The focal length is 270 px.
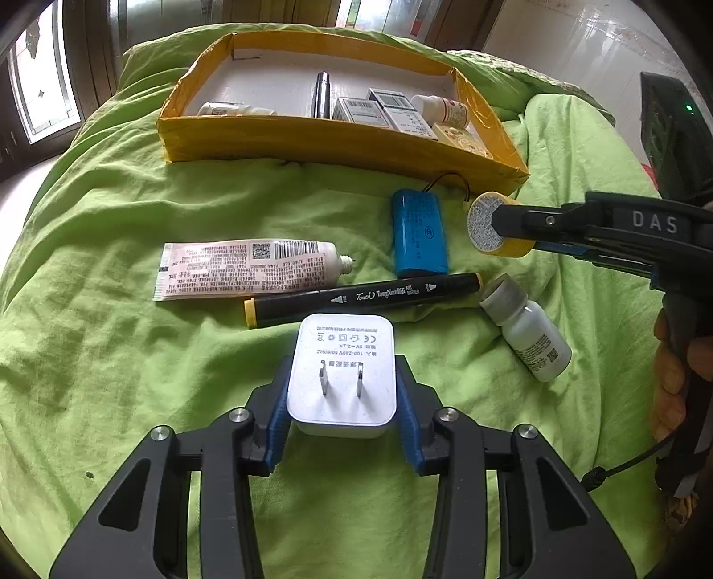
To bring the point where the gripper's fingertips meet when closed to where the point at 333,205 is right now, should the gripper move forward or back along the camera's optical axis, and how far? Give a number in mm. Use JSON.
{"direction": "forward", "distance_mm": 33}

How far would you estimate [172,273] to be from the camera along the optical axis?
119mm

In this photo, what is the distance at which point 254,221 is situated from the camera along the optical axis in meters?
0.15

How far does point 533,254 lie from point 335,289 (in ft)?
0.54

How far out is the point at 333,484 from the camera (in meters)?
0.10

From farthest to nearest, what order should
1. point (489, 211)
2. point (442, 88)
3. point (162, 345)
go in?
point (442, 88) > point (489, 211) > point (162, 345)

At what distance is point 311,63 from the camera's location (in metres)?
0.25

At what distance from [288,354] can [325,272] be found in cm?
4.4

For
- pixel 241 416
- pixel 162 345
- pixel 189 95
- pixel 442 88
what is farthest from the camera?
pixel 442 88

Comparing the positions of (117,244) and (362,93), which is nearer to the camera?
(117,244)

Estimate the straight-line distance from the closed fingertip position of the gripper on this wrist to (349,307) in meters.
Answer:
0.03

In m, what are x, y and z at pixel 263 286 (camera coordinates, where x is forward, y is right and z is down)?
(0.128, -0.039, -0.003)

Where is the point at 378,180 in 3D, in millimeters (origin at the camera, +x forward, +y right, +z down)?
(187, 25, -82)

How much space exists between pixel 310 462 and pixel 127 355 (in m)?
0.10

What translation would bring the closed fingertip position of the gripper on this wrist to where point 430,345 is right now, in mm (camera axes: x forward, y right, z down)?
(16, 49, -5)

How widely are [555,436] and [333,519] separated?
15.9 cm

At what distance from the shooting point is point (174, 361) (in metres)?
0.11

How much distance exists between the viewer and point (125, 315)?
10.9 centimetres

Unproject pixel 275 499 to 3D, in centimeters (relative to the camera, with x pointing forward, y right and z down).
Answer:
(9.0, -2.9, 8.7)

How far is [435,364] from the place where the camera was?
139 mm

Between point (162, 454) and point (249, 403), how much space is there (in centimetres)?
3.6

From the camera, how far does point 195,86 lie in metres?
0.17

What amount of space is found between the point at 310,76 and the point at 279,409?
32.3 cm

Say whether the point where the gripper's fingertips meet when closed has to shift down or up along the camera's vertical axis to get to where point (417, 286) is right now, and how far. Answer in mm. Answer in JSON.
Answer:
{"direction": "up", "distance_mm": 39}

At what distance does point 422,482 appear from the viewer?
0.322 feet

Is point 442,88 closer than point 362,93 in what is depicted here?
No

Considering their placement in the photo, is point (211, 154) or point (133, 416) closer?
point (133, 416)
